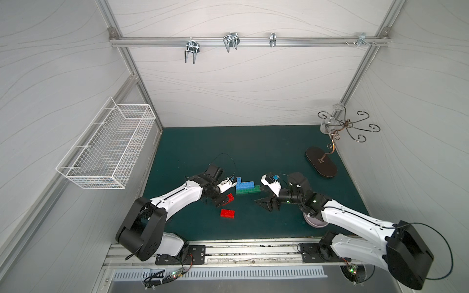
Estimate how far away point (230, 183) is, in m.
0.80
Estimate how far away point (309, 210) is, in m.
0.61
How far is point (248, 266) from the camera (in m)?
0.73
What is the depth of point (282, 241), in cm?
81.0
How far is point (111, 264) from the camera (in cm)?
73.3
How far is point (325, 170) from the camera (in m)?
1.01
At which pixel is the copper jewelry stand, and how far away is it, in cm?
(326, 163), 103.5 cm
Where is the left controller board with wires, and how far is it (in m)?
(151, 277), 0.709 m
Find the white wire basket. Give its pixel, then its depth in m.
(105, 156), 0.696 m
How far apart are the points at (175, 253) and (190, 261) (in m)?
0.16
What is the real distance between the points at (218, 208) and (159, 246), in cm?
34.6
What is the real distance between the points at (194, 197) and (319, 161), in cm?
77.4
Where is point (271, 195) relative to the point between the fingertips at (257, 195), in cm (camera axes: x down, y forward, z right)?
-2.0, -7.4, 4.7
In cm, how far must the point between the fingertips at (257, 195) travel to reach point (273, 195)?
9.7
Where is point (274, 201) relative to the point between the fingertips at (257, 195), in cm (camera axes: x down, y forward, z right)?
-0.2, -8.9, 5.7
